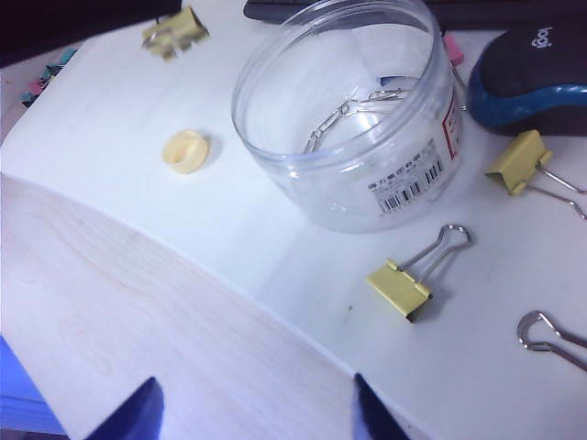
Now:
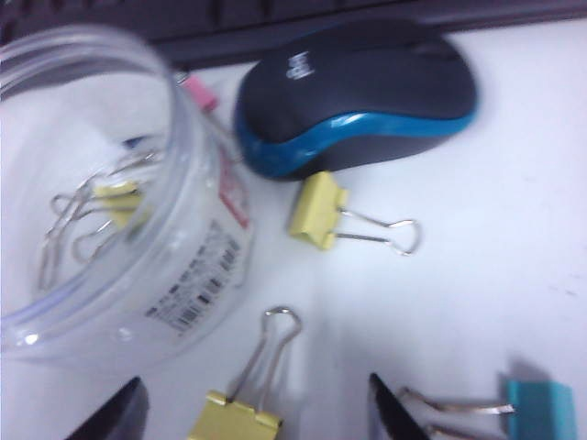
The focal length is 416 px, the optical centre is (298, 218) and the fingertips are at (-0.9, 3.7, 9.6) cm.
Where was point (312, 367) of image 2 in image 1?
[468, 274]
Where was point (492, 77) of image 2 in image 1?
out of view
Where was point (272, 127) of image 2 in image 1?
[502, 84]
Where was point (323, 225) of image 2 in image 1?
[519, 175]
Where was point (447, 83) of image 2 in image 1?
out of view
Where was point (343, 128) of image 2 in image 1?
[565, 96]
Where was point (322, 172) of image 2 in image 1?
[533, 130]
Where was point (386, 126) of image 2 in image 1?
out of view
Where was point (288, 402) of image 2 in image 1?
[441, 290]
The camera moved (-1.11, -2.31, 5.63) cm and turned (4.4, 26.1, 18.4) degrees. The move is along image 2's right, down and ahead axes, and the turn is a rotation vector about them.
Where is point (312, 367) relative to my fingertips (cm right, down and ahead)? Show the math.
Match in image 1: (468, 274)
Lens distortion: small
With the camera's turn undone = (468, 274) rotated by (-4.4, -26.1, -18.4) degrees = (287, 277)
Parallax in y = 277 - 367 = -90 px
Pixels from centre = 277 - 218 = 59 px
Depth = (focal length * move down - pixels from centre * move ahead) / parallax = (416 * (-2.31) - 59 * 5.63) / (-90) = (-960.96 - 332.17) / (-90) = -1293.13 / (-90) = 14.4 cm
Right of the camera = (x - centre x) * depth / focal length = (312 - 298) * 14.4 / 416 = 0.5 cm
Down from the camera = (y - centre y) * depth / focal length = (367 - 218) * 14.4 / 416 = 5.2 cm
From the fingertips = (right, down, depth) - fingertips = (0.5, 5.2, 14.4) - (-0.9, 3.7, 9.6) = (1.4, 1.5, 4.8) cm
Between the fingers? no
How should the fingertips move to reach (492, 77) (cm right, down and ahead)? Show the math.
Match in image 1: out of view, so can't triangulate
Depth by eye ~ 18.1 cm
Right of the camera = (x - centre x) * depth / focal length = (492 - 298) * 18.1 / 416 = 8.4 cm
Down from the camera = (y - centre y) * depth / focal length = (77 - 218) * 18.1 / 416 = -6.1 cm
From the fingertips = (right, down, depth) - fingertips = (8.4, -6.1, 18.1) - (-0.9, 3.7, 9.6) = (9.3, -9.8, 8.5) cm
Between the fingers? no
